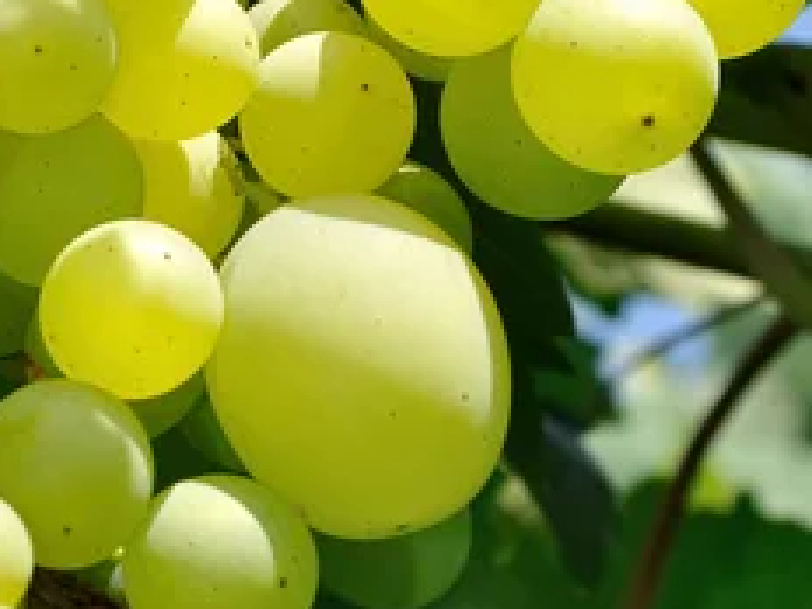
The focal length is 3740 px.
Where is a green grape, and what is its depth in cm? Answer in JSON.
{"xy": [362, 365], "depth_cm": 25.4}
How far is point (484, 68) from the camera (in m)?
0.279
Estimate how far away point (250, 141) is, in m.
0.275
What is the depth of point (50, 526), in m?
0.251
